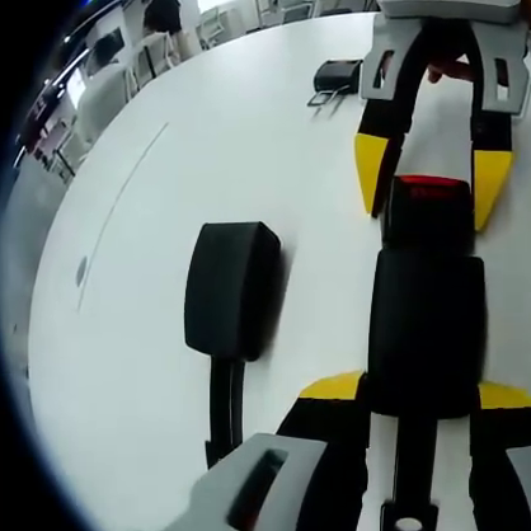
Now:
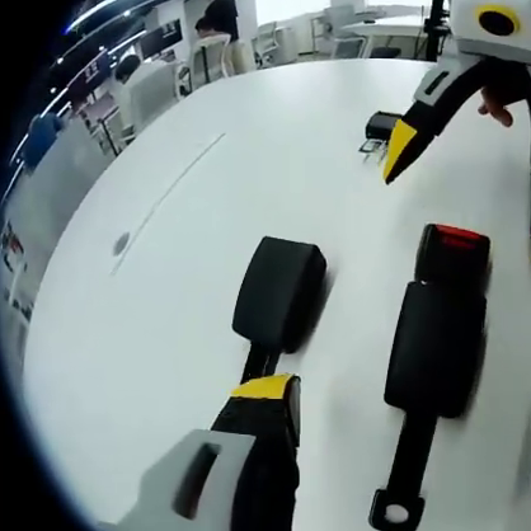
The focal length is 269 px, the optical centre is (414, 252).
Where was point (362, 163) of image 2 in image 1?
[312, 119]
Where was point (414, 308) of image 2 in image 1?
[390, 281]
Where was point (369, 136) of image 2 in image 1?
[318, 89]
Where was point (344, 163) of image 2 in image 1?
[294, 126]
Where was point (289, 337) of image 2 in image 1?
[247, 342]
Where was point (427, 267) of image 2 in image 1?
[397, 229]
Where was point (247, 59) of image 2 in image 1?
[193, 47]
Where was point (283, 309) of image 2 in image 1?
[233, 309]
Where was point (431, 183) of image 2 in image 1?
hidden
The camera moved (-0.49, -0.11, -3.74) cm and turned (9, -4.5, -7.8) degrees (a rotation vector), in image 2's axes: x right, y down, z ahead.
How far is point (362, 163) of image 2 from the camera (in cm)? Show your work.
Match in image 1: (312, 119)
Lens distortion: too large to triangulate
Depth by eye ~ 27.6 cm
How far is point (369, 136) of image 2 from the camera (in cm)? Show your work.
Match in image 1: (318, 89)
Lens distortion: too large to triangulate
Depth by eye ~ 29.5 cm
